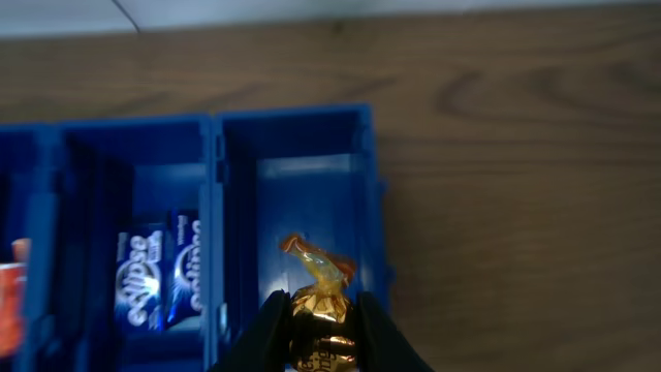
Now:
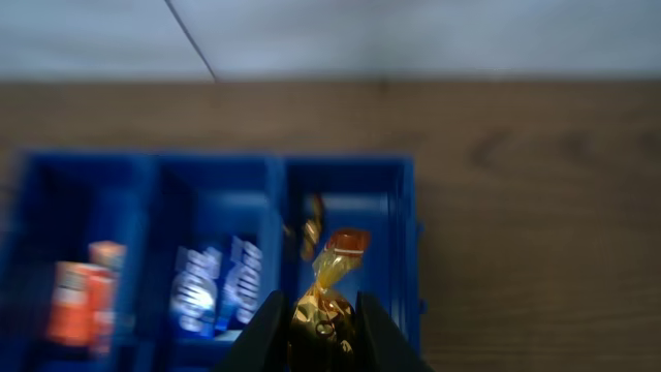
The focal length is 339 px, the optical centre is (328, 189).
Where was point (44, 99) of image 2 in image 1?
out of view
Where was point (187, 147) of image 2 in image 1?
[113, 114]
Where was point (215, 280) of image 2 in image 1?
[158, 264]
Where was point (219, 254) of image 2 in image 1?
[159, 234]
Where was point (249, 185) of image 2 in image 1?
[188, 153]
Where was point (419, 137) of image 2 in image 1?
[380, 85]
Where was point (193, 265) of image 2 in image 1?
[136, 251]
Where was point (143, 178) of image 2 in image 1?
[46, 154]
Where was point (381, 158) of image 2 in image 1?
[335, 108]
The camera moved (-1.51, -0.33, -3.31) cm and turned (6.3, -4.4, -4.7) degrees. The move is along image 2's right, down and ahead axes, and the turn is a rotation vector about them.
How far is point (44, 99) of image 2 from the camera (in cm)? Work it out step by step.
In image 1: out of view, so can't triangulate
Depth ≈ 37.1 cm
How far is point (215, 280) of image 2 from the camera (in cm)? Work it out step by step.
In image 1: (158, 264)
Lens distortion: small
Without the rotation = (158, 264) rotated by (-6.3, 4.4, 4.7) degrees = (178, 288)
Shift in x = 178 − 215 = -37 px
Pixels from centre = 178 − 328 = -150 px
Depth = (focal length × move right − pixels from centre × move ahead) ÷ shift = (339 × (-1.51) − (-150) × (-3.31)) ÷ (-37) = (-511.89 − 496.5) ÷ (-37) = -1008.39 ÷ (-37) = 27.3 cm
